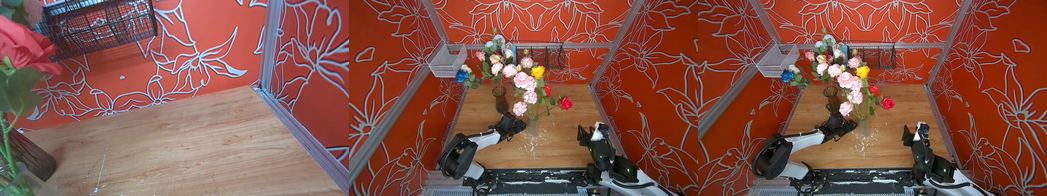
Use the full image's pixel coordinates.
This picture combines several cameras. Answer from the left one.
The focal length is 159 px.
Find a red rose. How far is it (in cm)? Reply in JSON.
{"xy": [17, 44], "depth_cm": 20.6}
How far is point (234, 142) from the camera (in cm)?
44.9
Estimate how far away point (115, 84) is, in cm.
67.5
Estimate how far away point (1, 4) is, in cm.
24.8
